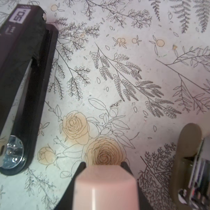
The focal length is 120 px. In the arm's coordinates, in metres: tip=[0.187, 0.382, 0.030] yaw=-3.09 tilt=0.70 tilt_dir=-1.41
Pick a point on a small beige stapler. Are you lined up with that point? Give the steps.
Small beige stapler: at (192, 145)
Going straight down, the gripper lands at: (104, 163)
Offset right in the image: about 0.071 m
Offset up in the image: about 0.017 m
Image right, in the arm's axes = (cos(yaw), sin(yaw)) = (cos(-3.09), sin(-3.09)) = (-0.999, -0.052)
Image up, in the arm's axes = (-sin(yaw), cos(yaw)) = (0.052, -0.999)
Move = offset right * image right + offset up * image up = 0.071 * (-0.999, -0.052) + 0.017 * (0.052, -0.999) = (-0.070, -0.021) m
Target = tip + move = (0.187, 0.382) + (-0.070, -0.021) = (0.117, 0.361) m
Length of the move = sqrt((-0.070)^2 + (-0.021)^2) = 0.073 m
Lined up (within 0.02 m)? 0.073 >= 0.02, so no
